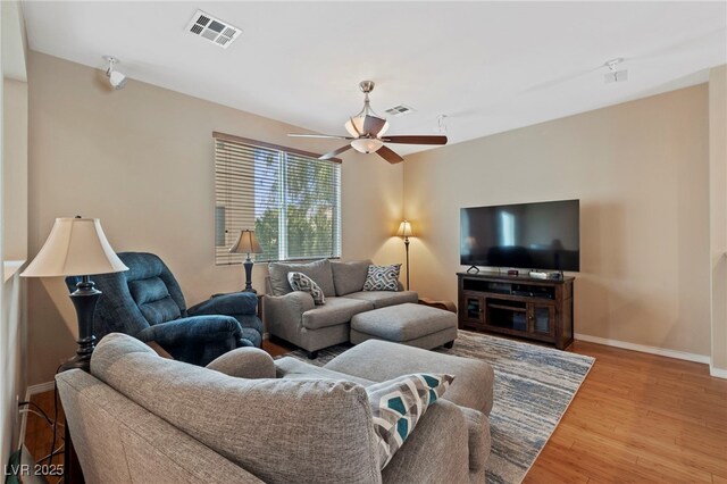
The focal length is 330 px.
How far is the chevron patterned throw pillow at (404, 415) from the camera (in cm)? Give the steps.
Edges: (453, 376), (380, 469)
Actual size ≈ 32.0 cm
Size in the image = √((453 − 380)² + (469 − 376)²) = 118 px
Depth = focal length × actual size / size in the image = 330 × 32.0 / 118 = 89.5 cm
